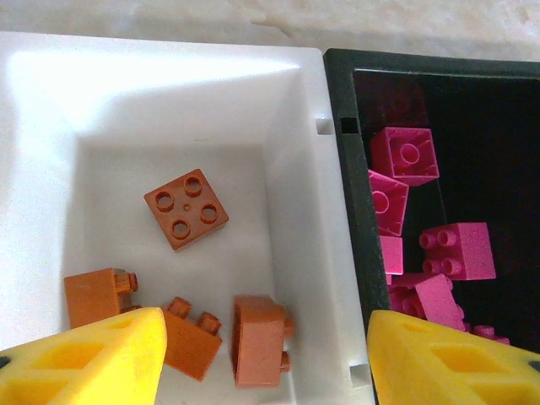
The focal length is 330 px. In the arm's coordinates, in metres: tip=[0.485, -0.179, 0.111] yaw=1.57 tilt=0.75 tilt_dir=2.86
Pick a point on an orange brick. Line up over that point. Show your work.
Orange brick: pixel (260, 338)
Going straight down, the gripper lands at: (226, 311)
Offset right in the picture ≈ 0.011 m
Offset up in the picture ≈ -0.011 m
Picture right, in the arm's axes = (cos(yaw), sin(yaw)) = (cos(1.57), sin(1.57)) = (0.001, 1.000)
Picture up, in the arm's axes = (-sin(yaw), cos(yaw)) = (-1.000, 0.001)
Move = offset right · picture right + offset up · picture up = 0.011 · (0.001, 1.000) + (-0.011) · (-1.000, 0.001) = (0.011, 0.011) m
Goal = tip + move = (0.485, -0.179) + (0.011, 0.011) = (0.496, -0.168) m
Distance to move = √(0.011² + 0.011²) = 0.016 m
Lined up before moving (within 0.02 m)? 0.016 < 0.02, so yes
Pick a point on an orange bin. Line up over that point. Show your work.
Orange bin: pixel (170, 101)
Going straight down, the gripper lands at: (226, 311)
Offset right in the picture ≈ -0.034 m
Offset up in the picture ≈ 0.090 m
Picture right, in the arm's axes = (cos(yaw), sin(yaw)) = (cos(1.57), sin(1.57)) = (0.001, 1.000)
Picture up, in the arm's axes = (-sin(yaw), cos(yaw)) = (-1.000, 0.001)
Move = offset right · picture right + offset up · picture up = -0.034 · (0.001, 1.000) + 0.090 · (-1.000, 0.001) = (-0.090, -0.034) m
Goal = tip + move = (0.485, -0.179) + (-0.090, -0.034) = (0.395, -0.213) m
Distance to move = √((-0.090)² + (-0.034)²) = 0.096 m
Lined up before moving (within 0.02 m)? 0.096 ≥ 0.02, so no
